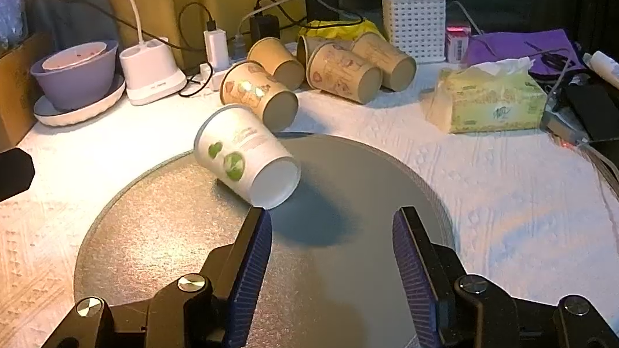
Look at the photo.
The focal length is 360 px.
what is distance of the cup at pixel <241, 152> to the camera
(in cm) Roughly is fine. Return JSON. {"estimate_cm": 27}
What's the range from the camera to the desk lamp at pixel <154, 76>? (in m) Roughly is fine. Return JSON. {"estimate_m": 0.54}
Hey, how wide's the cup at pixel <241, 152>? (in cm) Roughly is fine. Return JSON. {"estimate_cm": 6}
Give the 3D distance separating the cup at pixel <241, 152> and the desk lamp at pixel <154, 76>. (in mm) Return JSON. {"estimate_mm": 363}
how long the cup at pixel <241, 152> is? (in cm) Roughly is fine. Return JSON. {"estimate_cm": 10}
